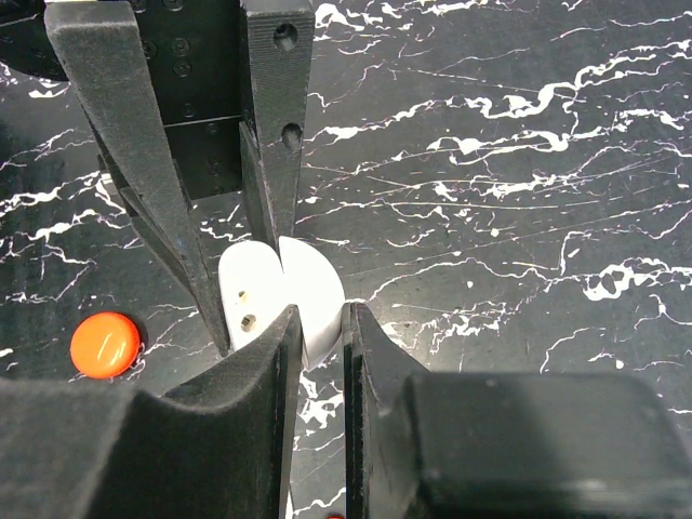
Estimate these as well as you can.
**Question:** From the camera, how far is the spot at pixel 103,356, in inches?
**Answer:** About 12.3 in.

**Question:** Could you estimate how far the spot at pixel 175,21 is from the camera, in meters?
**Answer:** Estimated at 0.128 m.

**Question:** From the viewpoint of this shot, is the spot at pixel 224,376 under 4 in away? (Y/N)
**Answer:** Y

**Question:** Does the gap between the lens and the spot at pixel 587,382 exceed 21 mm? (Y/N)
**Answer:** Y

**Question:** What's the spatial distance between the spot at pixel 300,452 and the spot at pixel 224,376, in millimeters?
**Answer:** Close to 258 mm.

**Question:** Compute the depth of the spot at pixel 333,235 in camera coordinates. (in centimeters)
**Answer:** The depth is 35.0 cm.

